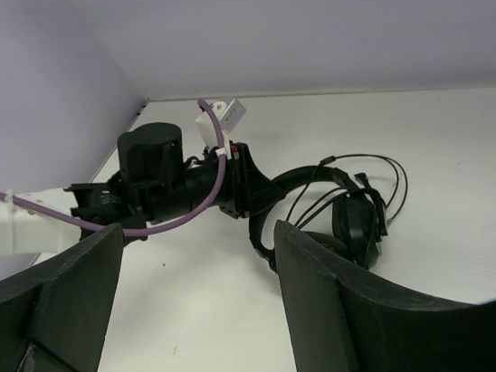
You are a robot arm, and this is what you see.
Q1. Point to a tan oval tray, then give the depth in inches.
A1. I don't see the tan oval tray anywhere in the frame.

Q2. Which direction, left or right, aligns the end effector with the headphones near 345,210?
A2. right

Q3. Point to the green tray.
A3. I don't see the green tray anywhere in the frame.

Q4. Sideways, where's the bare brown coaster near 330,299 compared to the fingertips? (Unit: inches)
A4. I can't see the bare brown coaster here.

